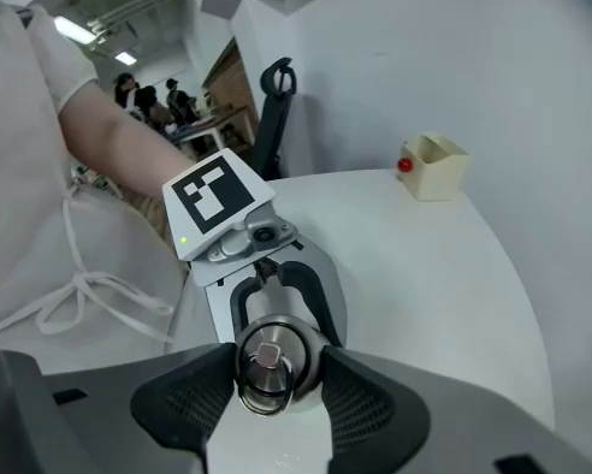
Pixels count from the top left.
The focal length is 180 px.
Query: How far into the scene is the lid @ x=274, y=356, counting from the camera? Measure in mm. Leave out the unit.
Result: 82
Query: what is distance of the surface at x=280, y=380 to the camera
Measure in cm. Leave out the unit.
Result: 7.9
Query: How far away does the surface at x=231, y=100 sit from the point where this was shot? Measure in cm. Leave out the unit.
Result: 231.8
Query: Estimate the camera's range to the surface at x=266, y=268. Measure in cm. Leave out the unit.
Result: 17.2
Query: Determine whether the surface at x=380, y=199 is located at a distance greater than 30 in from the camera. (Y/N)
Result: N
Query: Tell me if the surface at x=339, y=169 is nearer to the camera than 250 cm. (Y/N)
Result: Y
